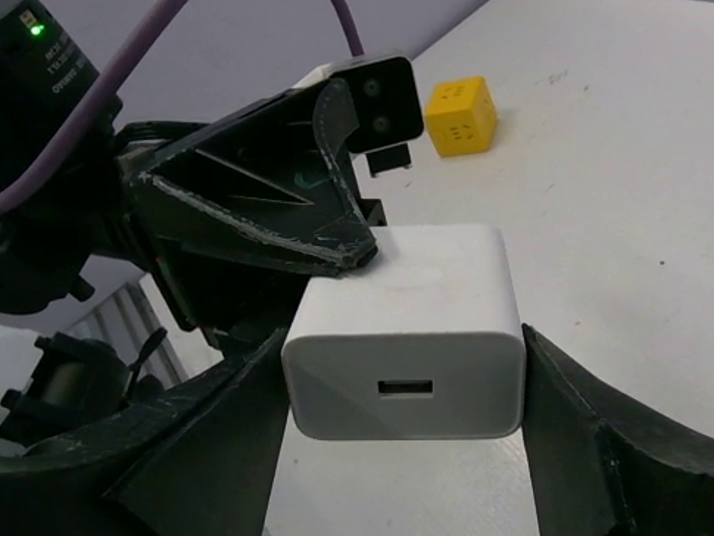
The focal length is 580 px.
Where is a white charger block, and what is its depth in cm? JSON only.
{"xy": [405, 348], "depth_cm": 12.4}
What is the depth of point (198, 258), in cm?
19.1
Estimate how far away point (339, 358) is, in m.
0.126
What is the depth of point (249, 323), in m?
0.199
